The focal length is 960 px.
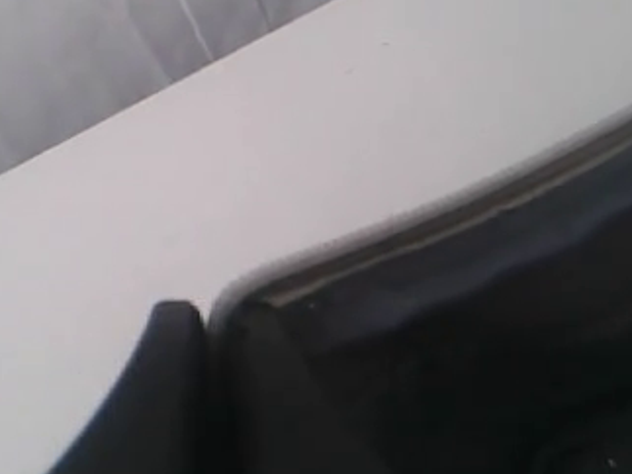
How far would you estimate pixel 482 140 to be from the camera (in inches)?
20.12

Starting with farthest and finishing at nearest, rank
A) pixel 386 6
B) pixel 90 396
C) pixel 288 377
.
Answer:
pixel 386 6
pixel 90 396
pixel 288 377

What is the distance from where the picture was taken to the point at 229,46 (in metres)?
0.72

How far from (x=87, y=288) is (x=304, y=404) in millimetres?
442

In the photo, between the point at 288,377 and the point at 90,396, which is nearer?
the point at 288,377

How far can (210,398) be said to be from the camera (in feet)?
0.33

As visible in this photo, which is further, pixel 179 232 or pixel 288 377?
pixel 179 232

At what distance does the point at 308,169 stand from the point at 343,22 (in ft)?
0.43

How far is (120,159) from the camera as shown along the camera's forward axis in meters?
0.59

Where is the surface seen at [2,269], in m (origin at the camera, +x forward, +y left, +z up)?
(0.549, 0.181, -0.020)

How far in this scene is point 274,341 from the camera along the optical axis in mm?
106

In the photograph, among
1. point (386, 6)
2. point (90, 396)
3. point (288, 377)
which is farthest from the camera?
point (386, 6)

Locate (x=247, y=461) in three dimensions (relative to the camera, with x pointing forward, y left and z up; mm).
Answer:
(86, 6, -19)

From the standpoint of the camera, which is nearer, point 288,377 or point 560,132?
point 288,377

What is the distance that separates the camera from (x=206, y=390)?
9.9cm

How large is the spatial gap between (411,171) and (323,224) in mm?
54

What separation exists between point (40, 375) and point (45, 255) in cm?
8.4

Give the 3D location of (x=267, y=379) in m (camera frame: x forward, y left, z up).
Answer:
(0.097, 0.005, -0.014)

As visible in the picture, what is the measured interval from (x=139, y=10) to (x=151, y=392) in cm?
59.8

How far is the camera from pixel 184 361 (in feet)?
0.33

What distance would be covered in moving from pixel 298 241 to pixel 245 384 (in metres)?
0.40

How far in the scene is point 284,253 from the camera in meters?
0.50

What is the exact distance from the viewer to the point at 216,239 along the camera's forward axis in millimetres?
516
